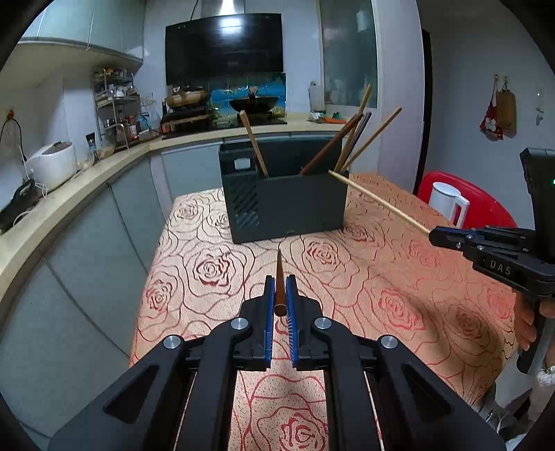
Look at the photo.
[request] Please give distance of pixel (129, 238) from pixel (289, 299). Measure in centimeters.
[reply] 92.0cm
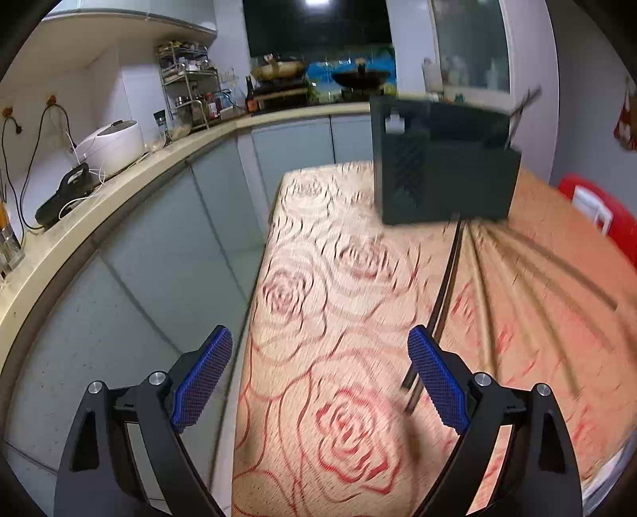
[request] Please give distance of pixel (386, 436) from pixel (162, 189). Measure in centimeters.
[reply] 67.8cm
